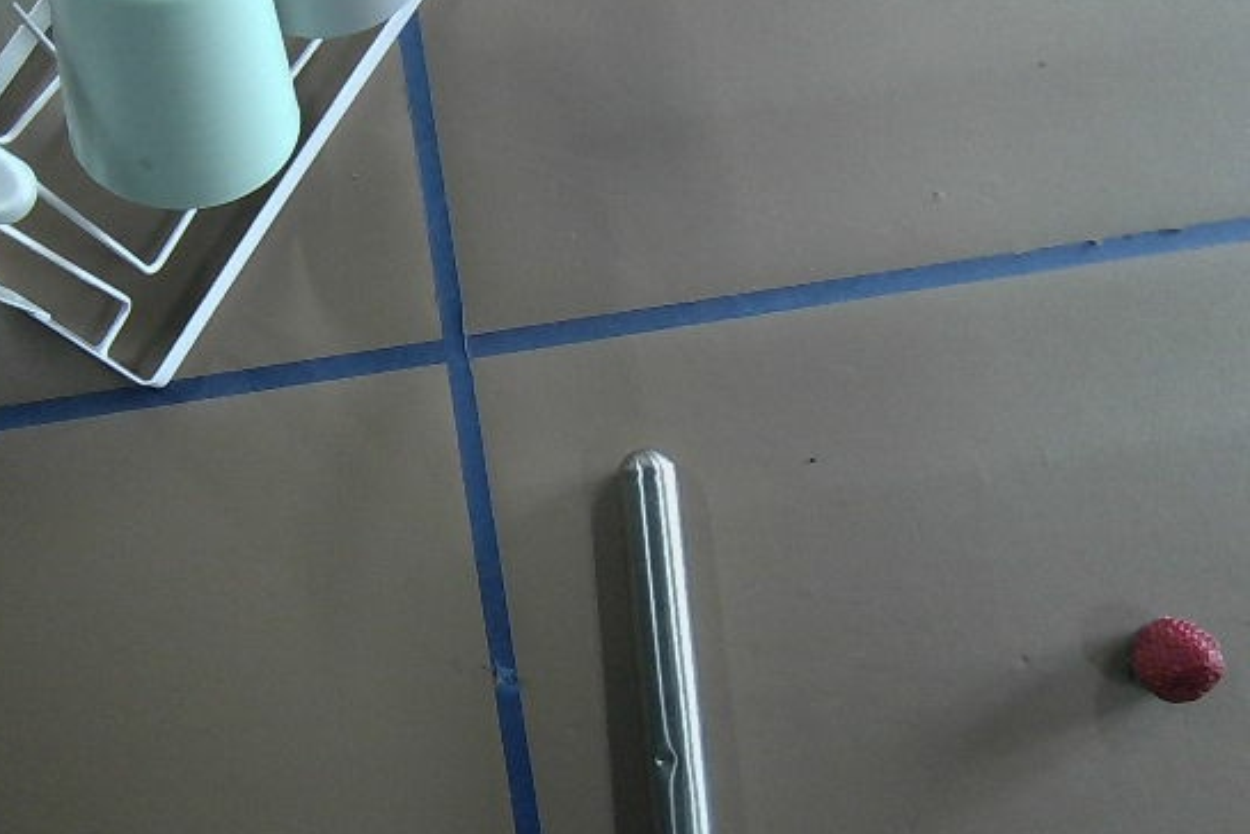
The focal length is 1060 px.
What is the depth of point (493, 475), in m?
0.430
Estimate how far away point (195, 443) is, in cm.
43.2
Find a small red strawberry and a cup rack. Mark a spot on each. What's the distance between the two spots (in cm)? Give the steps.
Small red strawberry: at (1175, 654), depth ≈ 40.0 cm
Cup rack: at (122, 276), depth ≈ 43.5 cm
Gap in the image plane ≈ 43.5 cm
Depth gap = 43.5 − 40.0 = 3.5 cm
Distance = √(gap in the image plane² + depth gap²) = √(43.5² + 3.5²) = 43.6 cm
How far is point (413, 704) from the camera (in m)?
0.424
